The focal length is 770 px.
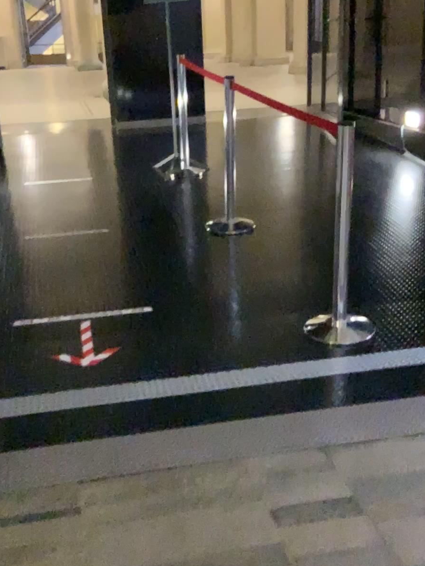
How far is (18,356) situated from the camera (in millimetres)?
3625

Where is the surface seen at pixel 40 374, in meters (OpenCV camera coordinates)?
(-0.78, 0.42, 3.45)

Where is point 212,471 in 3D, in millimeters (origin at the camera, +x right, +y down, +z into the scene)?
(-1, 682, 2745)

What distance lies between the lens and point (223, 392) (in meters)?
3.25

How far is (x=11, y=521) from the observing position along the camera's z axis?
2.49 m

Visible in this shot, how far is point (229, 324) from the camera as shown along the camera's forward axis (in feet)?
12.8

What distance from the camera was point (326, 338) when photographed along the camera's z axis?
146 inches

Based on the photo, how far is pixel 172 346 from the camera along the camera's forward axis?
12.1 feet

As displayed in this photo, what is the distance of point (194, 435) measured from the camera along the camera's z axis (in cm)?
299

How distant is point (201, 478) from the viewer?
2702 mm

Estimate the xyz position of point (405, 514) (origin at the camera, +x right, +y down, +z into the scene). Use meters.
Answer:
(0.63, 0.75, 2.45)

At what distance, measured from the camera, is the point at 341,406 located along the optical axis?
10.4 ft
